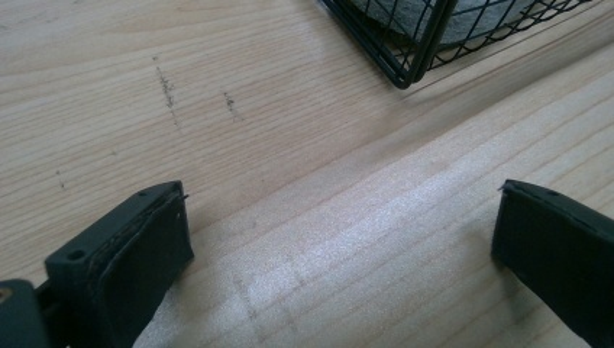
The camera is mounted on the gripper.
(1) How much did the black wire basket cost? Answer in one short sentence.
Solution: The photo can't show what the basket cost.
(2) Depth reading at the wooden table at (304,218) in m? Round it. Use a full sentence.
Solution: From the viewpoint of this photo, the wooden table at (304,218) is 0.10m away.
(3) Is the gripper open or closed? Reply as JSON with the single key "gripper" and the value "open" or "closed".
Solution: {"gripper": "open"}
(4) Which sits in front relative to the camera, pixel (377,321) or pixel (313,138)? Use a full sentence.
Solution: In the depth comparison of pixel (377,321) and pixel (313,138), the closer one is pixel (377,321).
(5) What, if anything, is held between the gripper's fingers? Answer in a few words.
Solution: Nothing.
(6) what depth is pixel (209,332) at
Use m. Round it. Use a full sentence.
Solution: Pixel (209,332) lies at roughly 0.09m from the camera.
